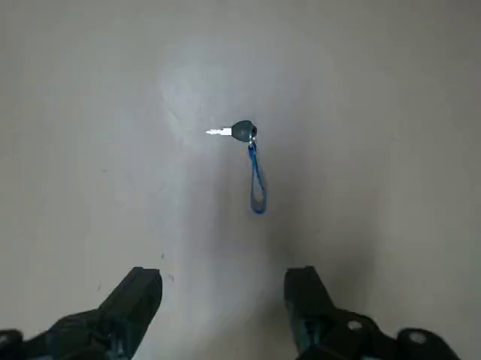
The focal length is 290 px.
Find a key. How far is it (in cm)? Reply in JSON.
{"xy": [243, 130], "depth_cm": 38.1}
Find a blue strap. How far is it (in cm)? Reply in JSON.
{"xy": [258, 205], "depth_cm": 39.9}
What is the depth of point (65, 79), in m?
0.36
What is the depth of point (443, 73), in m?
0.39
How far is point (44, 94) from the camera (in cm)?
36.1
